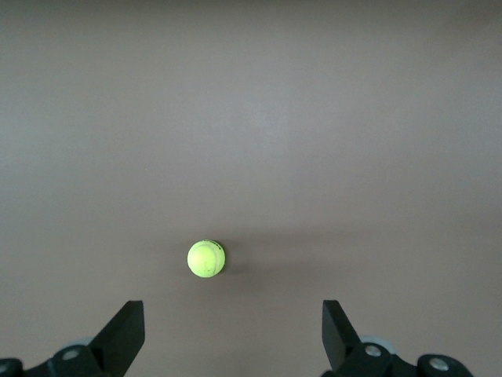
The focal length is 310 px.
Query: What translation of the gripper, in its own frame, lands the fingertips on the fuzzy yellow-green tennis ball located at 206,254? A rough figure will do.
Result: Move 3 inches to the left, 3 inches down and 14 inches forward.
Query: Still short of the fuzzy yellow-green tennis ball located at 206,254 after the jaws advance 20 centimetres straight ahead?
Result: yep
